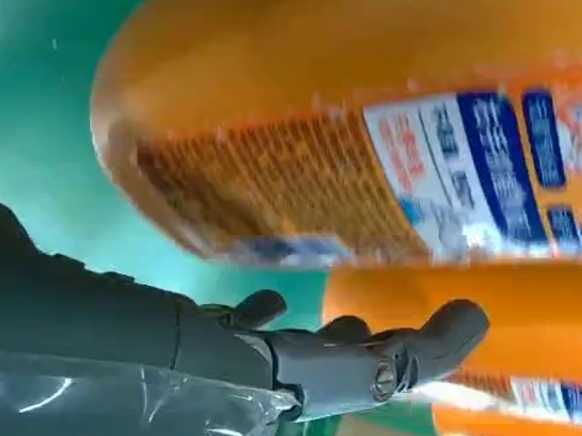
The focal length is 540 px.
Query: Determine whether the spot at pixel 507,398 or the spot at pixel 577,323 is closer to the camera.
A) the spot at pixel 507,398 B) the spot at pixel 577,323
Result: B) the spot at pixel 577,323
Query: Determine whether the spot at pixel 522,391 or the spot at pixel 477,423 is closer to the camera.
A) the spot at pixel 522,391 B) the spot at pixel 477,423
Result: A) the spot at pixel 522,391
Query: what is distance of the spot at pixel 498,336 to the camera
A) 18.4 centimeters B) 12.2 centimeters C) 8.1 centimeters D) 27.6 centimeters
Result: A) 18.4 centimeters
Query: what depth is the spot at pixel 535,375 at
A) 36.0 centimeters B) 9.2 centimeters C) 18.2 centimeters
Result: C) 18.2 centimeters
Query: Taking 30 centimeters as the threshold, is the spot at pixel 433,277 beyond it from the camera?
A) No B) Yes
Result: A) No
Query: Calculate the distance from the spot at pixel 507,398 to the spot at pixel 522,391.
Result: 1.0 centimeters
